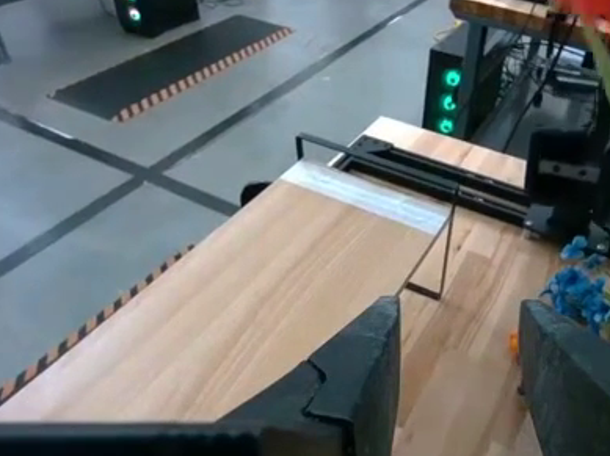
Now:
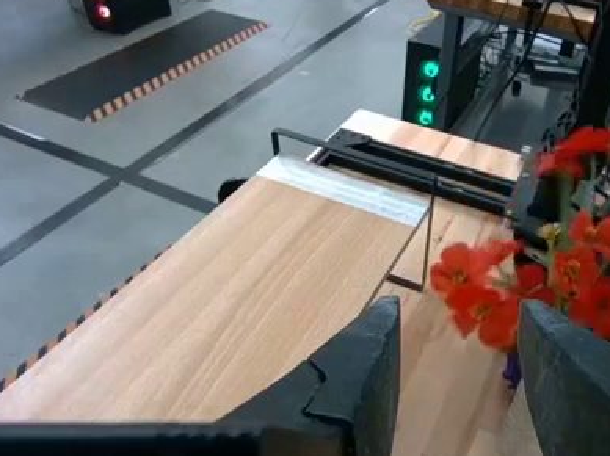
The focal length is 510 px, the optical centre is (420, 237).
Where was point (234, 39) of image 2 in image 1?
[259, 44]
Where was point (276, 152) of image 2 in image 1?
[300, 157]
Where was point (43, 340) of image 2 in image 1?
[63, 335]
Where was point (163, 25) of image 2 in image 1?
[191, 29]
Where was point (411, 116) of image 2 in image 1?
[432, 124]
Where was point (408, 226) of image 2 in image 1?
[428, 234]
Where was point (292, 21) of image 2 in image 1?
[316, 27]
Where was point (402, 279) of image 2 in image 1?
[420, 287]
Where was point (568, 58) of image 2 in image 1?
[591, 70]
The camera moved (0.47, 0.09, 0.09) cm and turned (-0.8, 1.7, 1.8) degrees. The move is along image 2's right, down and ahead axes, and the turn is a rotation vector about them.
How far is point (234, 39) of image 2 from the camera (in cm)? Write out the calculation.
Match in image 1: (259, 44)
Lens distortion: small
Corrected for the turn = (259, 44) rotated by (0.8, -1.7, -1.8) degrees = (235, 39)
Parallax in x = 235 - 234 = 1 px, too small to triangulate
Estimated depth ≈ 312.5 cm
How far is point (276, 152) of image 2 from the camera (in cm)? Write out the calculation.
Match in image 1: (300, 157)
Lens distortion: small
Corrected for the turn = (300, 157) rotated by (0.8, -1.7, -1.8) degrees = (281, 153)
Parallax in x = 281 - 276 = 5 px, too small to triangulate
Estimated depth ≈ 60.8 cm
